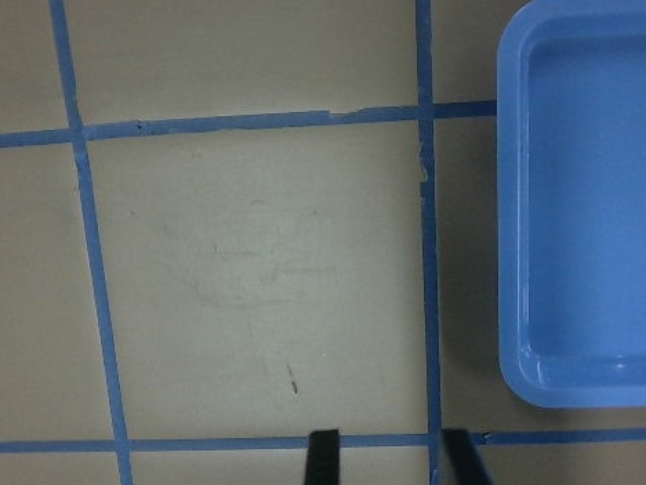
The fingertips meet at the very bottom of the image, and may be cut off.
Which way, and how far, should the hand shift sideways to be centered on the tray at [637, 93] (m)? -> 0.177 m right, roughly.
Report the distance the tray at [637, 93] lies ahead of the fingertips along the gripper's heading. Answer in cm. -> 26.9 cm along the approach axis.
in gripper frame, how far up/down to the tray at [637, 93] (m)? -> Move the gripper 0.123 m up.
